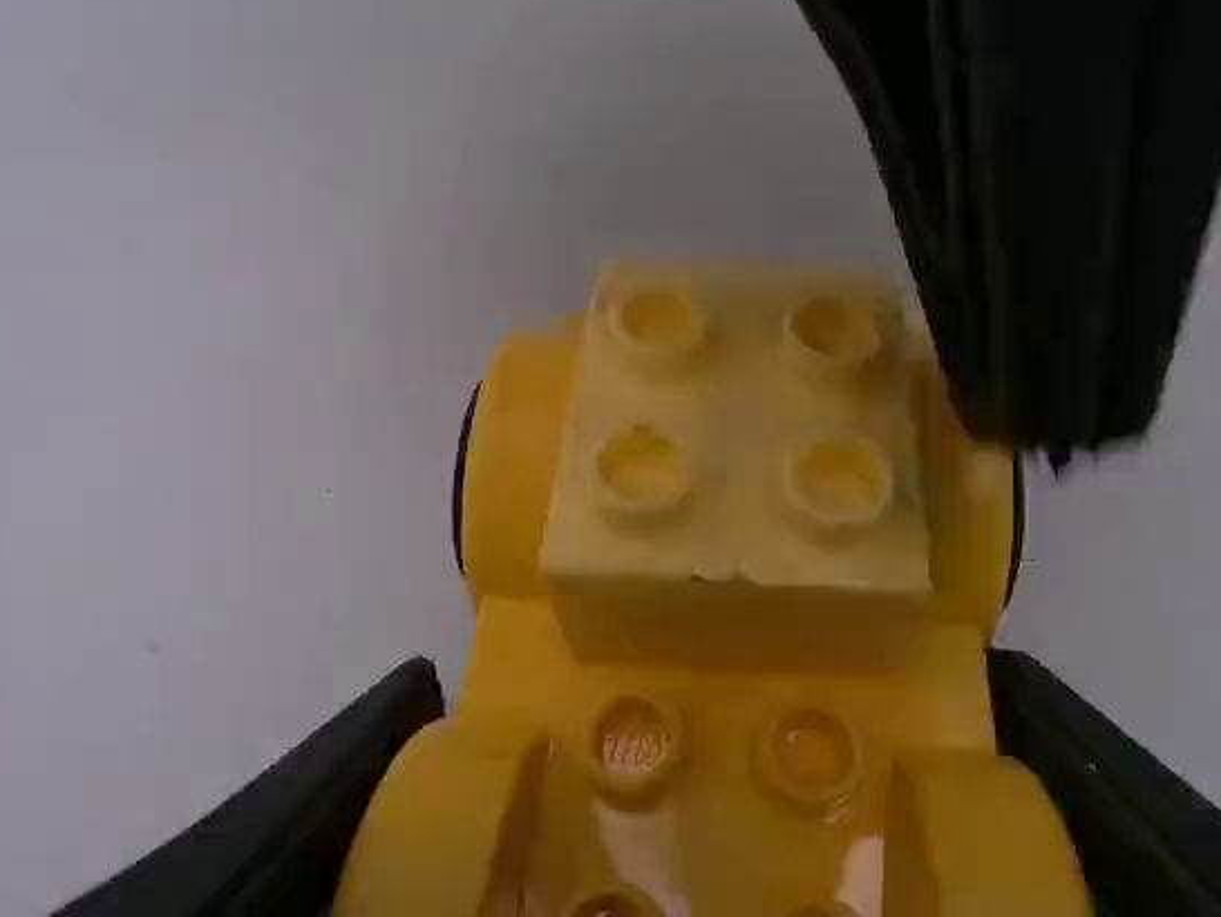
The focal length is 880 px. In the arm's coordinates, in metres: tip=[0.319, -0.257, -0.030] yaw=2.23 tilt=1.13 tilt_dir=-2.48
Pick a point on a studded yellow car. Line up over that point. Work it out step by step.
Studded yellow car: pixel (723, 683)
Spot straight below the gripper: (714, 705)
Gap right in the picture ~ 0.001 m
Gap up in the picture ~ -0.003 m
Picture right, in the arm's axes = (cos(yaw), sin(yaw)) = (cos(2.23), sin(2.23)) = (-0.612, 0.790)
Picture up, in the arm's axes = (-sin(yaw), cos(yaw)) = (-0.790, -0.612)
Move = gap right * picture right + gap up * picture up = 0.001 * (-0.612, 0.790) + (-0.003) * (-0.790, -0.612) = (0.002, 0.003) m
Target = tip + move = (0.319, -0.257) + (0.002, 0.003) = (0.321, -0.254) m
Length of the move = sqrt(0.002**2 + 0.003**2) = 0.004 m
Lined up before moving (within 0.02 m)? 0.004 < 0.02, so yes
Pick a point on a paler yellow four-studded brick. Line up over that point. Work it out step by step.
Paler yellow four-studded brick: pixel (736, 414)
Spot straight below the gripper: (714, 705)
Gap right in the picture ~ 0.002 m
Gap up in the picture ~ 0.015 m
Picture right, in the arm's axes = (cos(yaw), sin(yaw)) = (cos(2.23), sin(2.23)) = (-0.612, 0.790)
Picture up, in the arm's axes = (-sin(yaw), cos(yaw)) = (-0.790, -0.612)
Move = gap right * picture right + gap up * picture up = 0.002 * (-0.612, 0.790) + 0.015 * (-0.790, -0.612) = (-0.013, -0.008) m
Target = tip + move = (0.319, -0.257) + (-0.013, -0.008) = (0.306, -0.265) m
Length of the move = sqrt((-0.013)**2 + (-0.008)**2) = 0.015 m
Lined up before moving (within 0.02 m)? 0.015 < 0.02, so yes
